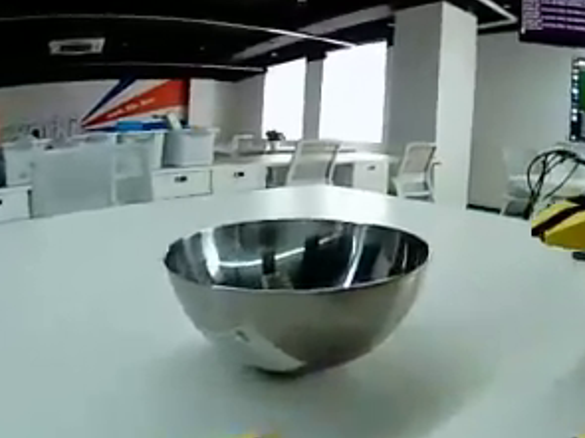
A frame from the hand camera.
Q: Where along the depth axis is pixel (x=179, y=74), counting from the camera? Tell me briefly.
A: Depth: 664.8 centimeters.
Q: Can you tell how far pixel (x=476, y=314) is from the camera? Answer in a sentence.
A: Its depth is about 38.3 centimeters.
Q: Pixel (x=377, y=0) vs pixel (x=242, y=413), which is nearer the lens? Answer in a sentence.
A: Pixel (x=242, y=413) is the nearer one.
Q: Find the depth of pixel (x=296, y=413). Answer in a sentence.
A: It's 25.1 centimeters away.
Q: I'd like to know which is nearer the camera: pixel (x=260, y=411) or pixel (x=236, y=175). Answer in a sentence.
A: Pixel (x=260, y=411) is in front.
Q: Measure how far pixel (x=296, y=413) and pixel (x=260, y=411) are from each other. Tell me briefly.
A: Looks like 2.4 centimeters.
